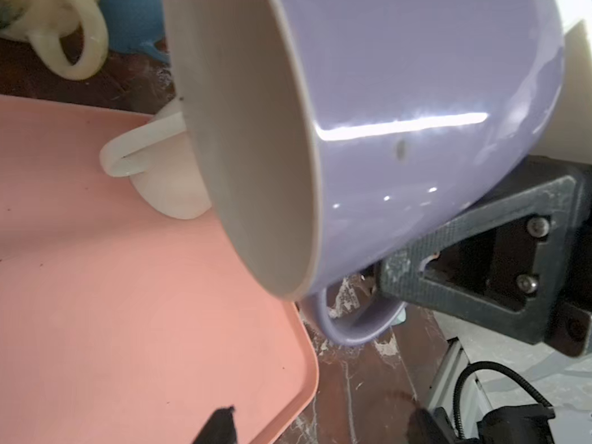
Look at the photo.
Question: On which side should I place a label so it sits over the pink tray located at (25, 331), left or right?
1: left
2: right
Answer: 1

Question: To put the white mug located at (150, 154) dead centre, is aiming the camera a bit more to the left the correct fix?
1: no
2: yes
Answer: 2

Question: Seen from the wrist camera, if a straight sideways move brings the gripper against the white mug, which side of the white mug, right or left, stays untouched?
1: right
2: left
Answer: 2

